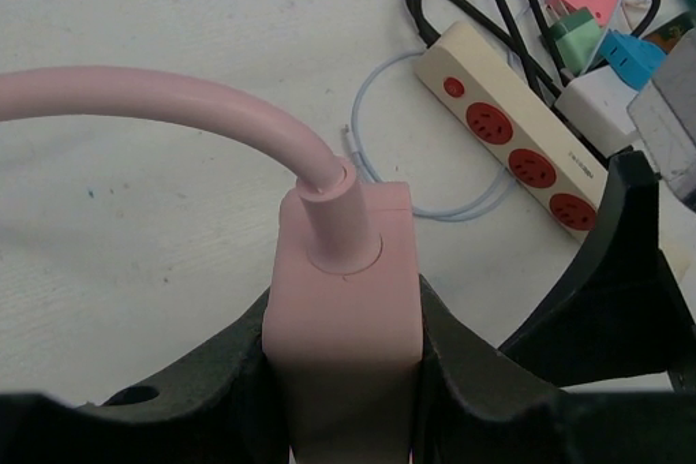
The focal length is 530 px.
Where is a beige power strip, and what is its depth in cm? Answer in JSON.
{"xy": [463, 70], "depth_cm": 34.9}
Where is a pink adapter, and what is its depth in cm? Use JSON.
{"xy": [341, 326], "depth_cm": 8.9}
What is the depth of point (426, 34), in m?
0.369
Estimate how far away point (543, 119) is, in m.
0.361
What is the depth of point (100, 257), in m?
0.289
